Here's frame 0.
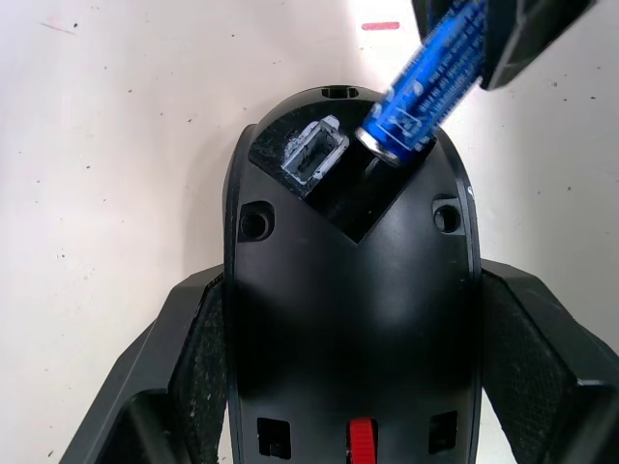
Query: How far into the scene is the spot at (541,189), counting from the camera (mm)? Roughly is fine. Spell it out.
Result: One hundred seven millimetres
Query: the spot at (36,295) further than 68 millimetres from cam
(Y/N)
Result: Y
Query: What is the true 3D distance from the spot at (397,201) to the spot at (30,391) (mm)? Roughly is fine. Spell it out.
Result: One hundred six millimetres
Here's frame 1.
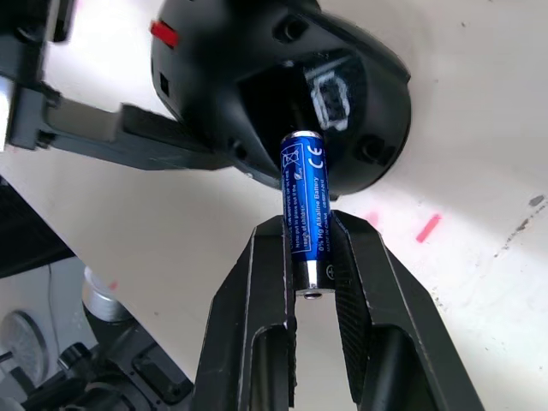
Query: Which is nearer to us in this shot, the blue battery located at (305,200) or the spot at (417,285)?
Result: The spot at (417,285)
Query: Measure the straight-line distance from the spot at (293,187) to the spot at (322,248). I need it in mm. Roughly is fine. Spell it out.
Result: Twenty millimetres
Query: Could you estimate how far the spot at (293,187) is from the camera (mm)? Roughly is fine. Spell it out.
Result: Ninety-seven millimetres
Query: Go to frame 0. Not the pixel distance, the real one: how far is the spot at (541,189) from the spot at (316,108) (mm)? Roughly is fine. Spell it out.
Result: Sixty-nine millimetres
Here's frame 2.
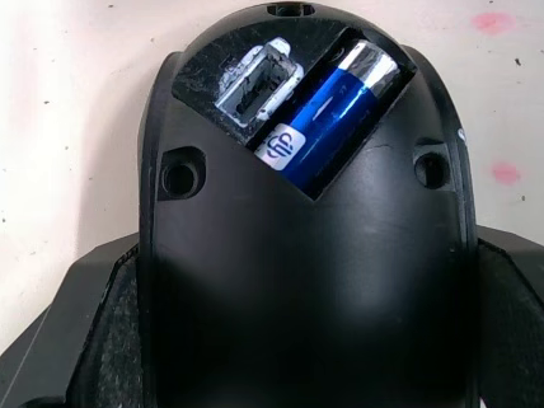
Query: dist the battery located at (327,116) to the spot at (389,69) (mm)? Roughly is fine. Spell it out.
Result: Thirteen millimetres
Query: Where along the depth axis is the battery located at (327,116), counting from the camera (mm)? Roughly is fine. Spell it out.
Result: Eighty millimetres
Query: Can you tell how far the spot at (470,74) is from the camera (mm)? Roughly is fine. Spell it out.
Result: One hundred fifteen millimetres
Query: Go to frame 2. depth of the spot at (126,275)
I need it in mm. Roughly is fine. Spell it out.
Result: Seventy-seven millimetres
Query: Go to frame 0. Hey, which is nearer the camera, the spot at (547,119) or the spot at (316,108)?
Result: The spot at (316,108)
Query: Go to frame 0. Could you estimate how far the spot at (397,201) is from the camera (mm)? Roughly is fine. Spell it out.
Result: Eighty-one millimetres
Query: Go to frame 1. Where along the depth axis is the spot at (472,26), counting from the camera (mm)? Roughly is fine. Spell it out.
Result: Ninety-eight millimetres
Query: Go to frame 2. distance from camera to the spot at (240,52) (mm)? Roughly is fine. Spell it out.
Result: Eighty-three millimetres
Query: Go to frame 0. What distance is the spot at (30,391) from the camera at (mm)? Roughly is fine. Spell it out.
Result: One hundred millimetres
